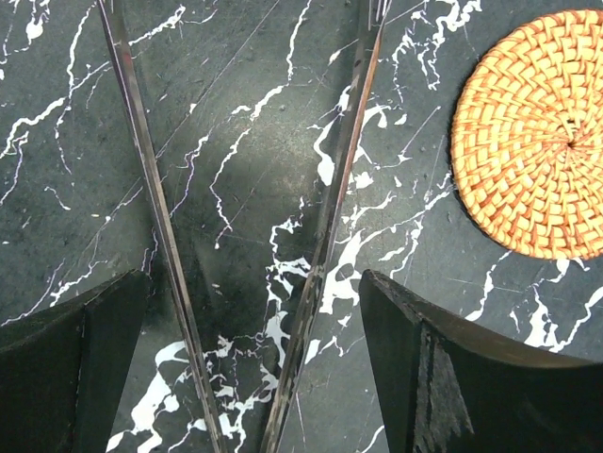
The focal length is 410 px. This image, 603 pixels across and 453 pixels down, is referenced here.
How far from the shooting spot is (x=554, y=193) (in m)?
0.189

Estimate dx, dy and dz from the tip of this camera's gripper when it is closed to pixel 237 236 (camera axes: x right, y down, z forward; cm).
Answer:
(-0.9, -1.5, 2.9)

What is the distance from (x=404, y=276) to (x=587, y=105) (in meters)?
0.108

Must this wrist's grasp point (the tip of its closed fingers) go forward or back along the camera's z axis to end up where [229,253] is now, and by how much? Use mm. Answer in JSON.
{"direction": "forward", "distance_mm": 29}

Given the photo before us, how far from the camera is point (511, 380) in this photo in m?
0.058

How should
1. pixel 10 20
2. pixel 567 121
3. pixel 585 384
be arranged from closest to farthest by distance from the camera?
pixel 585 384
pixel 10 20
pixel 567 121

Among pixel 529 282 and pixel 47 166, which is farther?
pixel 529 282

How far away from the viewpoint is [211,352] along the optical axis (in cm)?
18.2

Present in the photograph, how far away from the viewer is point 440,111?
0.598ft

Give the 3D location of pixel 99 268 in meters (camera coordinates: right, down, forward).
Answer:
(-0.088, 0.018, 0.171)

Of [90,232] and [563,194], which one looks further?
[563,194]

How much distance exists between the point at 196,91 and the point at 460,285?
0.146 m

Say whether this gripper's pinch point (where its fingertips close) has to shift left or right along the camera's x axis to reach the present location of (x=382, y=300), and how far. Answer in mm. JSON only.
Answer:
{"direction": "right", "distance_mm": 42}

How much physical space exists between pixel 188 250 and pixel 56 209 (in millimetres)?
58

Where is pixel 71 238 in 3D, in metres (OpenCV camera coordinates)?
(-0.098, 0.005, 0.167)

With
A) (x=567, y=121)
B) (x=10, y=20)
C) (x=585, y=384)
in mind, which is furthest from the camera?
(x=567, y=121)

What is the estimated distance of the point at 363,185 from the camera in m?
0.182

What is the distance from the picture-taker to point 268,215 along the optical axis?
0.583 ft

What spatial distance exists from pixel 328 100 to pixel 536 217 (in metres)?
0.107

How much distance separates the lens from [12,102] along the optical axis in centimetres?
15.7

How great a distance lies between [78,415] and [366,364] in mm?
132

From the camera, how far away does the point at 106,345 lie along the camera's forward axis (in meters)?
0.109

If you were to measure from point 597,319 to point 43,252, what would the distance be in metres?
0.258

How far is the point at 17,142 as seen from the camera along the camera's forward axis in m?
0.159

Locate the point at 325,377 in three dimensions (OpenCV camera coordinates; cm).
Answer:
(1.1, 7.1, 19.1)

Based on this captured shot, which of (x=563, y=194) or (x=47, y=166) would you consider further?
(x=563, y=194)

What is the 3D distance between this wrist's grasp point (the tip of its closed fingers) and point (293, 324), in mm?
47
